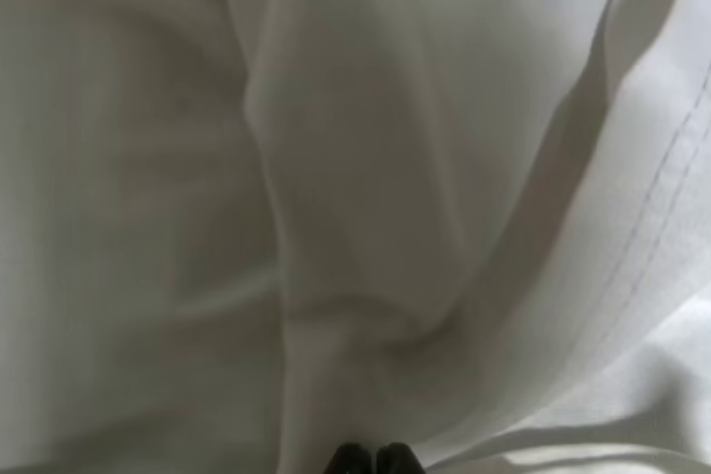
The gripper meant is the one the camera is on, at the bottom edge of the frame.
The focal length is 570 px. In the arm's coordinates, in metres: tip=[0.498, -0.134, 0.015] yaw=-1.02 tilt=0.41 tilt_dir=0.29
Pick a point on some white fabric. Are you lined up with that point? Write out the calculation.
White fabric: at (259, 208)
Where the gripper would land: (361, 437)
Error right in the image ≈ -0.020 m
Error up in the image ≈ 0.044 m
Image right, in the arm's axes = (cos(yaw), sin(yaw)) = (cos(-1.02), sin(-1.02)) = (0.523, -0.852)
Image up, in the arm's axes = (-sin(yaw), cos(yaw)) = (0.852, 0.523)
Move = error right · image right + error up · image up = -0.020 · (0.523, -0.852) + 0.044 · (0.852, 0.523) = (0.027, 0.040) m
New position = tip + move = (0.498, -0.134) + (0.027, 0.040) = (0.525, -0.094) m
Length of the move = √(0.027² + 0.040²) = 0.048 m
Lined up (within 0.02 m)? 0.048 ≥ 0.02, so no
